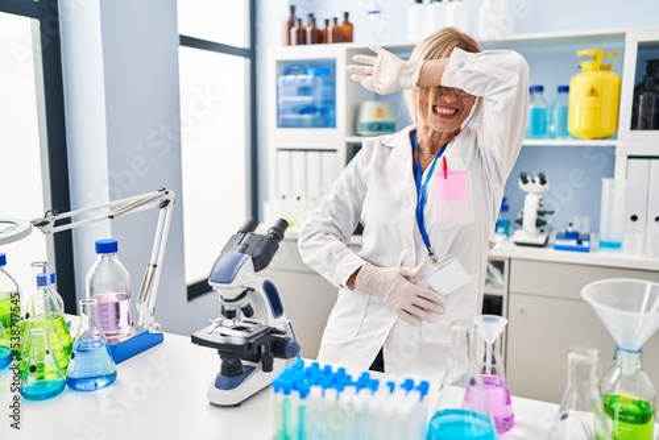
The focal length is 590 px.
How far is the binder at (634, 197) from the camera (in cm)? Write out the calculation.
Opposite edges: (638, 158), (634, 232)
Real size ≈ 30.9 cm
Size in the image = √((638 − 634)² + (232 − 158)²) = 74 px
Distance from the camera = focal length × real size ÷ size in the image = 590 × 30.9 ÷ 74 = 246.4 cm
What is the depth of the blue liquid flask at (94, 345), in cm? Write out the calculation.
Opposite edges: (90, 298), (90, 391)
Real size ≈ 19.7 cm
Size in the image = 391 − 298 = 93 px
Distance from the camera = focal length × real size ÷ size in the image = 590 × 19.7 ÷ 93 = 125.0 cm
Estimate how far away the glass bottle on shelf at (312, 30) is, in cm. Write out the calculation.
Opposite edges: (311, 13), (313, 44)
Real size ≈ 15.6 cm
Size in the image = √((313 − 311)² + (44 − 13)²) = 31 px
Distance from the camera = focal length × real size ÷ size in the image = 590 × 15.6 ÷ 31 = 296.9 cm
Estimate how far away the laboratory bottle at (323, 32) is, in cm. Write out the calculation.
Opposite edges: (325, 19), (323, 43)
Real size ≈ 12.6 cm
Size in the image = √((325 − 323)² + (43 − 19)²) = 24 px
Distance from the camera = focal length × real size ÷ size in the image = 590 × 12.6 ÷ 24 = 309.8 cm
